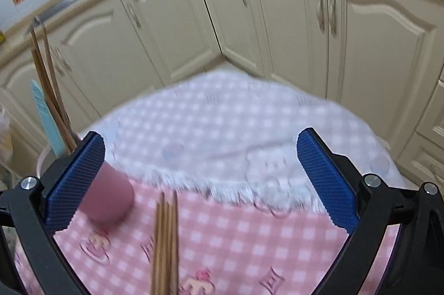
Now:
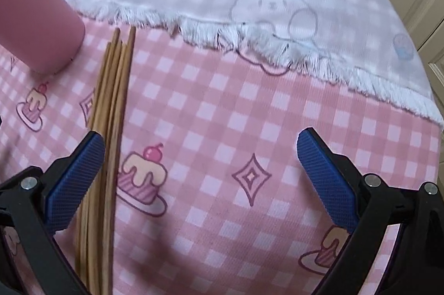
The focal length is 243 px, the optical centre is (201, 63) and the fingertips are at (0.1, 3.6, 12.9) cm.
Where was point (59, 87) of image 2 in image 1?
[120, 234]
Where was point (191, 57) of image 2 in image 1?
[221, 212]
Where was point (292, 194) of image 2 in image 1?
[300, 286]
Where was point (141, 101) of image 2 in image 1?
[189, 243]
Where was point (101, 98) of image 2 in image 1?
[159, 243]
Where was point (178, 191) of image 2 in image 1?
out of view
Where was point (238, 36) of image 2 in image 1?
[252, 194]
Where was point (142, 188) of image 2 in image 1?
out of view
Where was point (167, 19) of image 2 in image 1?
[200, 185]
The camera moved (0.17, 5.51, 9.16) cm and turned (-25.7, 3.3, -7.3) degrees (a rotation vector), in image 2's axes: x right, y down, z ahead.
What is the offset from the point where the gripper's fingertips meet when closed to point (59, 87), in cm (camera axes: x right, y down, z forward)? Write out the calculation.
Same point in image 1: (120, 234)
Lens distortion: too large to triangulate
Estimated depth ≈ 21.0 cm
Right of the camera ≈ -14.1 cm
Down from the camera ≈ 2.4 cm
From the fingertips = (right, down, depth) - fingertips = (-14.1, 2.4, 21.0) - (0.1, 3.6, 12.9) = (-14.2, -1.2, 8.1) cm
Would the fingertips close on that exact spot? no
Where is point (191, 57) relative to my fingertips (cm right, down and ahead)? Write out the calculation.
Same point in image 1: (221, 212)
Lens distortion: too large to triangulate
Estimated depth ≈ 19.7 cm
Right of the camera = (x - centre x) × depth / focal length = (191 - 201) × 19.7 / 243 = -0.8 cm
Down from the camera = (y - centre y) × depth / focal length = (57 - 63) × 19.7 / 243 = -0.5 cm
From the fingertips = (right, down, depth) - fingertips = (-0.8, -0.5, 19.7) - (0.1, 3.6, 12.9) = (-0.9, -4.1, 6.8) cm
Would the fingertips close on that exact spot? no
